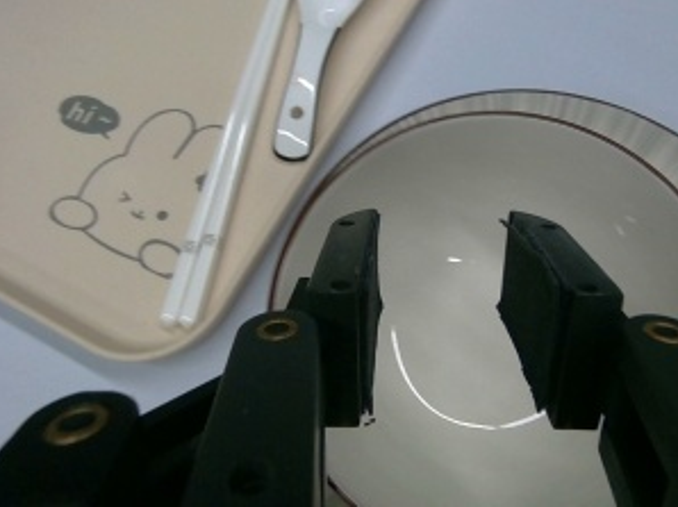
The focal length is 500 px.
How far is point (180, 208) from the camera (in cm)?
21.2
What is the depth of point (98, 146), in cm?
22.4
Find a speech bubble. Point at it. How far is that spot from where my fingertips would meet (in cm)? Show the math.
Where the fingertips would meet: pixel (438, 263), depth ≈ 11.2 cm
Speech bubble: pixel (89, 112), depth ≈ 23.0 cm
Ahead = object depth - fingertip depth = 23.0 - 11.2 = 11.8 cm
Right of the fingertips ≈ -15.4 cm
Down from the fingertips ≈ -6.4 cm
Total distance = sqrt(ahead^2 + right^2 + down^2) = sqrt(11.8^2 + (-15.4)^2 + (-6.4)^2) = 20.4 cm
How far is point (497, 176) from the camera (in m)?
0.156
